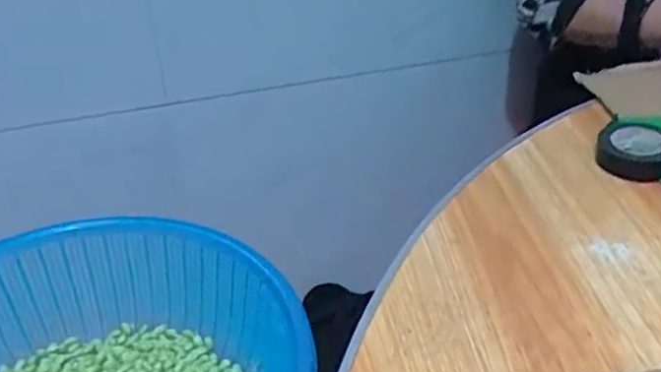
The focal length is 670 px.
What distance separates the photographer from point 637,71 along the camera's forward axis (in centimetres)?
68.6

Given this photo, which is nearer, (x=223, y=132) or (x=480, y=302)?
(x=480, y=302)

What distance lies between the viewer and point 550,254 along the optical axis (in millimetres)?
466

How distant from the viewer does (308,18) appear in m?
1.137

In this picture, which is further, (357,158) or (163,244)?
(357,158)

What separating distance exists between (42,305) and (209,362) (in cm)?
18.4

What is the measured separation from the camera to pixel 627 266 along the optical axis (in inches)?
17.58

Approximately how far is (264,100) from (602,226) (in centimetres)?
61.7

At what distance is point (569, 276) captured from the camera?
0.447 m

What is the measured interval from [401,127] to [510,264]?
0.751 metres

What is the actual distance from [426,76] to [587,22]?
32.7 centimetres

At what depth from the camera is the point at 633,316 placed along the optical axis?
1.354 feet

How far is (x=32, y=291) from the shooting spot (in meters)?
0.694

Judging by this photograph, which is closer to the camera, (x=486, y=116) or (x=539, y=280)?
(x=539, y=280)

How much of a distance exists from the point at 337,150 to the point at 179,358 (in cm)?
55.0

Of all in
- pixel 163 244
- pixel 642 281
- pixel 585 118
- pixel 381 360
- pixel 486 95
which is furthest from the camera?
pixel 486 95

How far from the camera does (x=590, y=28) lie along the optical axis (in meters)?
0.843

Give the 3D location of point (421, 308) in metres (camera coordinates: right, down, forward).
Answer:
(0.058, 0.078, 0.423)

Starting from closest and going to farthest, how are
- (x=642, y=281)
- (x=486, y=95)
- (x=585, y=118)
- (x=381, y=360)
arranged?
(x=381, y=360) < (x=642, y=281) < (x=585, y=118) < (x=486, y=95)

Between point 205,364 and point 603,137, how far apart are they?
1.469 ft

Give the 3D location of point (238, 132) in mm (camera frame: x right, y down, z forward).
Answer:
(-141, -83, 1030)

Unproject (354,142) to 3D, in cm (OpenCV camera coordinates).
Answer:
(4.2, -7.7, 117.5)

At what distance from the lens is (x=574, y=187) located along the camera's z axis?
52.2 centimetres
